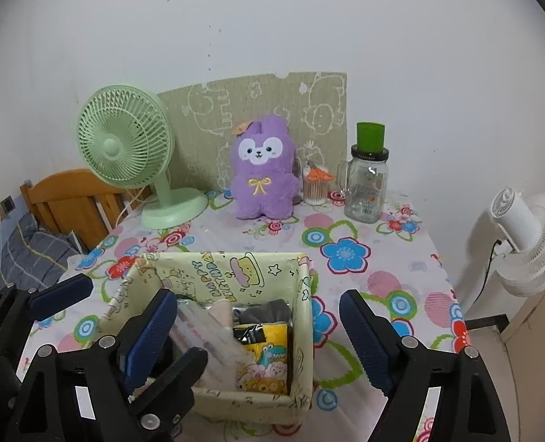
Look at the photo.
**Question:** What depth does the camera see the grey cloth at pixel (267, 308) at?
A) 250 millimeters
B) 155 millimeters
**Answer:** A)

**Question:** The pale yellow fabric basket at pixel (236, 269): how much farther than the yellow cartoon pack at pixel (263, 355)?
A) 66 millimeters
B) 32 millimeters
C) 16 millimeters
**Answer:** A)

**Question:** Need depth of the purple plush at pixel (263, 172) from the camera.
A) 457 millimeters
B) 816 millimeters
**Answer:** A)

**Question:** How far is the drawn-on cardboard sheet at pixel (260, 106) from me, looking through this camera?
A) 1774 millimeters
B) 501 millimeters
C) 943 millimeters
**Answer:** B)

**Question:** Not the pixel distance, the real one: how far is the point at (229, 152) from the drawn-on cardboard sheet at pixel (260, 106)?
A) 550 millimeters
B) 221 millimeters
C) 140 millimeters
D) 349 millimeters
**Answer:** C)

